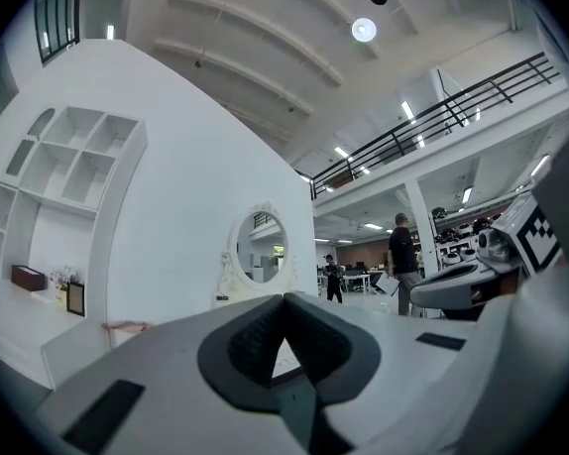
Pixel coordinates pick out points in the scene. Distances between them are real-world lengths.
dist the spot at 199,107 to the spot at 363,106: 4.53 meters
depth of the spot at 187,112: 0.99 meters
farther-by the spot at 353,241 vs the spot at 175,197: 6.08 meters
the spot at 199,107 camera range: 1.07 meters
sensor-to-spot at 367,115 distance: 3.68 meters
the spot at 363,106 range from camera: 3.30 meters
